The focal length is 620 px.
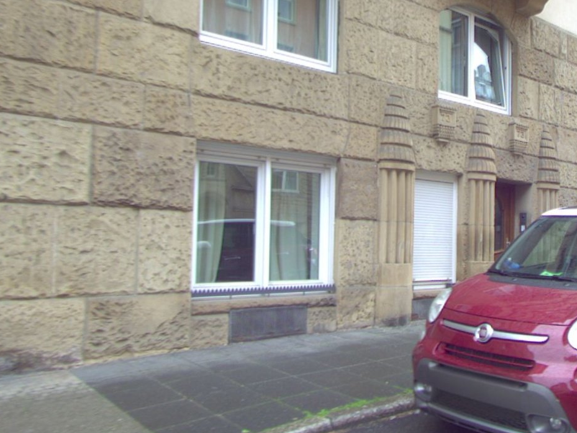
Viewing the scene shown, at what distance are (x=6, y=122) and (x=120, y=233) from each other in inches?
54.9

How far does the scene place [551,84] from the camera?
35.1 ft

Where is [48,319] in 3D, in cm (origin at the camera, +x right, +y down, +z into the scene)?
(-219, 91, 601)

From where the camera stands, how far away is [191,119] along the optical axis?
22.3ft

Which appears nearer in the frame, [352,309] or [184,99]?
[184,99]

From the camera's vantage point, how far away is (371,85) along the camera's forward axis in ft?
27.0

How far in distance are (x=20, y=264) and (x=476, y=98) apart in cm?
710

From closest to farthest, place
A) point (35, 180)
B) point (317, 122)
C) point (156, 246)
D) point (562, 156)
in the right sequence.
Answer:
point (35, 180) → point (156, 246) → point (317, 122) → point (562, 156)

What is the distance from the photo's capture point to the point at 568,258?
18.1 ft

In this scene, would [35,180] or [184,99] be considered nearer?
[35,180]

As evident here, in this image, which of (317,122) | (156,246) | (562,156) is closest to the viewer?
(156,246)

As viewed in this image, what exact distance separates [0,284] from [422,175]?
5.66 metres

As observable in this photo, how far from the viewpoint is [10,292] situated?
584 cm

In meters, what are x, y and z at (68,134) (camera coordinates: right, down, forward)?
(-2.06, -0.75, 6.12)

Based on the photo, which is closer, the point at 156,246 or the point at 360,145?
the point at 156,246

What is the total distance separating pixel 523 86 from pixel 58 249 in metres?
7.82

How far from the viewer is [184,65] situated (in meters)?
6.77

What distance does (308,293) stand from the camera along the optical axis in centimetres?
766

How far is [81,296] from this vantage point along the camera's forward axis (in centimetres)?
617

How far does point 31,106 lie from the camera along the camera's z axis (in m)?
5.94

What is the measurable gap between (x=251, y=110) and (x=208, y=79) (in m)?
0.60

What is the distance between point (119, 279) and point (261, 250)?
1785 millimetres

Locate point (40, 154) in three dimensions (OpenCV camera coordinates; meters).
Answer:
(-2.24, -0.55, 5.97)
